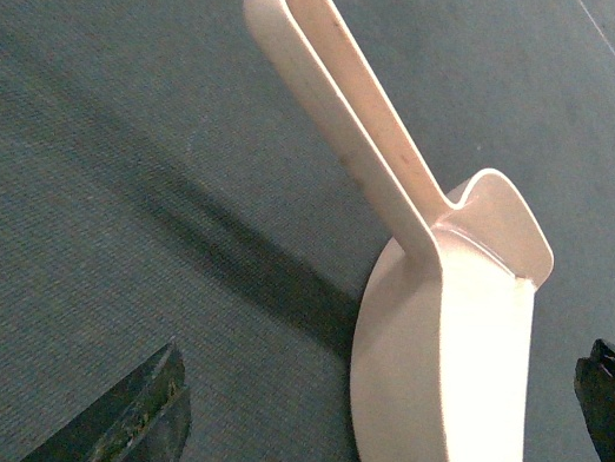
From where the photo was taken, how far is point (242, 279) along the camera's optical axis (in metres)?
0.21

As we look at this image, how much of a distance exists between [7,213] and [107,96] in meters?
0.06

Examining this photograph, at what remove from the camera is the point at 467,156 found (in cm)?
38.5

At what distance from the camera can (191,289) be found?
192 mm

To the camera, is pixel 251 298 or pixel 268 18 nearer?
pixel 268 18

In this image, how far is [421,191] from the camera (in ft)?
0.65

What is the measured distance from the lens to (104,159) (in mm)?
190

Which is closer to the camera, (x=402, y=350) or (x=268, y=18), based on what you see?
(x=268, y=18)

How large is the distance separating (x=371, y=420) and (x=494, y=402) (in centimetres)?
12.4

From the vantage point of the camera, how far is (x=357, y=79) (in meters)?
0.17

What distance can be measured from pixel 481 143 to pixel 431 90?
6.9cm

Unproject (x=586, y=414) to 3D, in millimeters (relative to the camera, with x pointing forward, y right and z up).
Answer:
(97, 60, -40)

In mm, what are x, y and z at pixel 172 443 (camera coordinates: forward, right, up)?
(92, -26, -41)

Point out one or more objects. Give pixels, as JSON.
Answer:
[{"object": "tray", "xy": [454, 362]}]

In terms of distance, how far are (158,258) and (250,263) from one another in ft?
0.13

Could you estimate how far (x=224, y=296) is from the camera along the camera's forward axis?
0.20 metres

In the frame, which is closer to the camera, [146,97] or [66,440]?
[66,440]

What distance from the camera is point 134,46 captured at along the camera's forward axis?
0.22m
